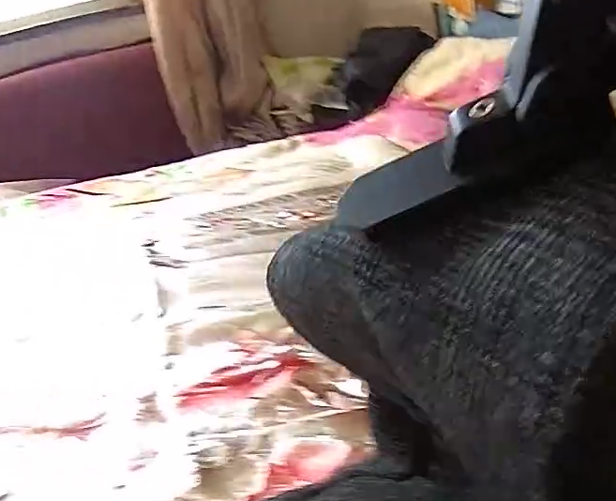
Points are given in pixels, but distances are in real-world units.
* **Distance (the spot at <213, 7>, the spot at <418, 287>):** 223.6 cm
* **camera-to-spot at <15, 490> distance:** 34.7 cm
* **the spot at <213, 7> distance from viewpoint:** 219.2 cm
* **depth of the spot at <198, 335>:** 51.6 cm
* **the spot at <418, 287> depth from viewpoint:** 13.8 cm
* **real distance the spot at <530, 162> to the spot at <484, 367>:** 4.3 cm
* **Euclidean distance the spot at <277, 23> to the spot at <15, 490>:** 220.7 cm
